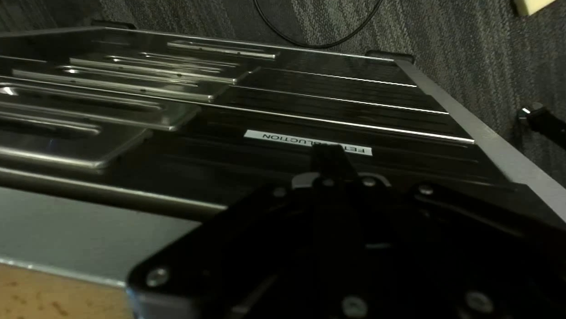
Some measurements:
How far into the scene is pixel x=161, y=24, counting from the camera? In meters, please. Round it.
About 0.94 m.
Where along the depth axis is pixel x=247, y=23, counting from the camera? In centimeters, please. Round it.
About 90 cm.
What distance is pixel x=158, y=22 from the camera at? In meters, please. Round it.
About 0.94 m.
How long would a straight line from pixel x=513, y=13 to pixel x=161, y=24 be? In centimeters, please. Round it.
About 92 cm.
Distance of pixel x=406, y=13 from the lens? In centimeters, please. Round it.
About 87 cm.
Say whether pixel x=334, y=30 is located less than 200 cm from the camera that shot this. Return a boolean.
True
